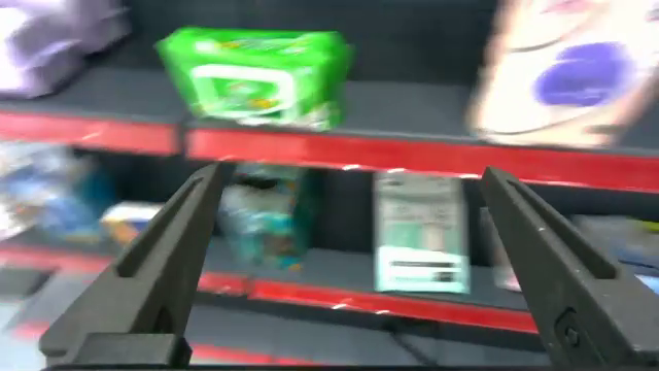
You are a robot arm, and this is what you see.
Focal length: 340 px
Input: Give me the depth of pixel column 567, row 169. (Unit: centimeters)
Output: 38.0 centimetres
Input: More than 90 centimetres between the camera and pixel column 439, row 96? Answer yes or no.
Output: no
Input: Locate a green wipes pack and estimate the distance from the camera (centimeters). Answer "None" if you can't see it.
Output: column 252, row 77, 37.5 centimetres
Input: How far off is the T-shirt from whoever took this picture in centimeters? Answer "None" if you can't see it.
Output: None
